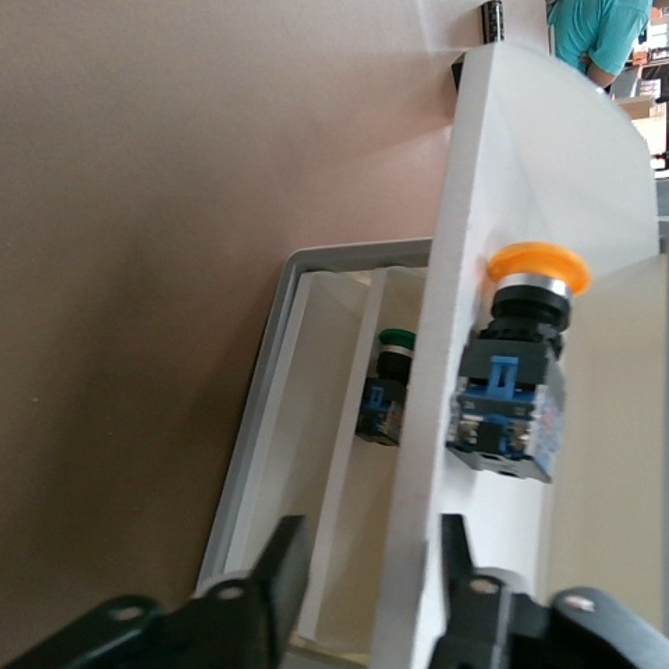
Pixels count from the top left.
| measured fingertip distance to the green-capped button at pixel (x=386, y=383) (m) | 0.203 |
